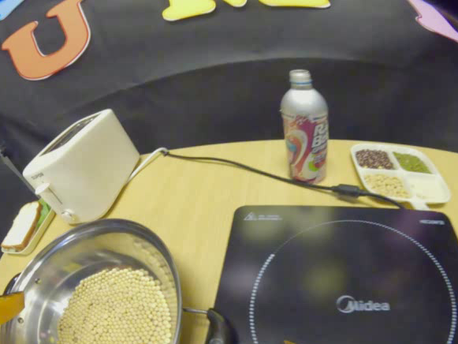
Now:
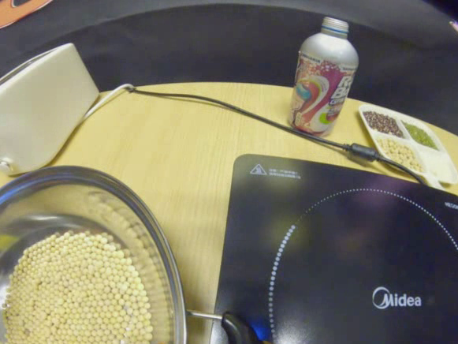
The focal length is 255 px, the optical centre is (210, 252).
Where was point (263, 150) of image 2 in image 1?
[265, 200]
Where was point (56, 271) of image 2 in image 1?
[104, 295]
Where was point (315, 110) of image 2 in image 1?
[303, 160]
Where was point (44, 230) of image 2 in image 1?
[95, 266]
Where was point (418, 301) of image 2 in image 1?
[385, 306]
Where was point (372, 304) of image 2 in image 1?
[338, 310]
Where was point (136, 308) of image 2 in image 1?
[161, 320]
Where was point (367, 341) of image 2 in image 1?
[334, 341]
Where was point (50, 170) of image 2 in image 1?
[102, 221]
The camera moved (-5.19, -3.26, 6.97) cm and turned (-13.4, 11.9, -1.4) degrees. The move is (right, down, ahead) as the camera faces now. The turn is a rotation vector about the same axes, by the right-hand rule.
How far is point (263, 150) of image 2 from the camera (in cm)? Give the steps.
Match in image 1: (265, 200)
Lens distortion: too large to triangulate
Estimated depth ≈ 28.3 cm
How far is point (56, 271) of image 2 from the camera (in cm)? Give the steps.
Match in image 1: (104, 295)
Lens distortion: too large to triangulate
Estimated depth ≈ 21.0 cm
